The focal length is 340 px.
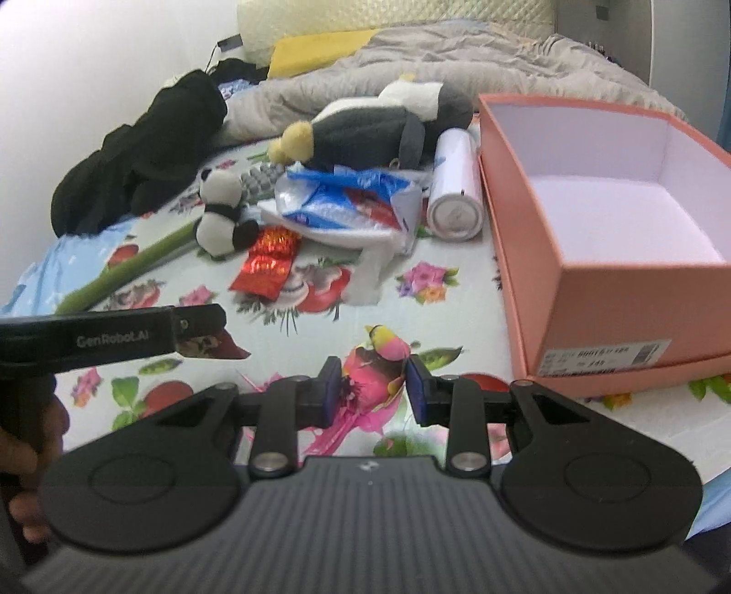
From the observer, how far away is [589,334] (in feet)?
0.498

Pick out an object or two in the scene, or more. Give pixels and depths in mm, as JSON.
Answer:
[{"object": "open orange box", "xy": [607, 292], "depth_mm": 131}]

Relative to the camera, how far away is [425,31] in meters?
0.911

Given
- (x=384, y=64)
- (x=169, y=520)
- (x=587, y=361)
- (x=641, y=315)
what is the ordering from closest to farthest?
(x=169, y=520) → (x=641, y=315) → (x=587, y=361) → (x=384, y=64)

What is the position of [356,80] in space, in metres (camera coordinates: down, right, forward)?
(-0.432, -0.030, 0.637)

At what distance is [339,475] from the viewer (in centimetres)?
5.3

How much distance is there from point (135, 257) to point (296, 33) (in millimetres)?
1805

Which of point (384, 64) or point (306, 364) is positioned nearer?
point (306, 364)

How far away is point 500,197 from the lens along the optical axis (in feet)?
0.938

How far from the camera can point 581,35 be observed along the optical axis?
131.1 centimetres

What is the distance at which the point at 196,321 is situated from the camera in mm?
161

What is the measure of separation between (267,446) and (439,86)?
1.711 feet

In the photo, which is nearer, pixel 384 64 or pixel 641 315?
pixel 641 315

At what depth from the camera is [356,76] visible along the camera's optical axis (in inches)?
25.50

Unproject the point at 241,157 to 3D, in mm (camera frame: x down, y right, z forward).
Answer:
(-268, -277, 659)

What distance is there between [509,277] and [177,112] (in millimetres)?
704

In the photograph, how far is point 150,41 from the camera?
4.202 feet

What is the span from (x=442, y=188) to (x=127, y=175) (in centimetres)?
61.6
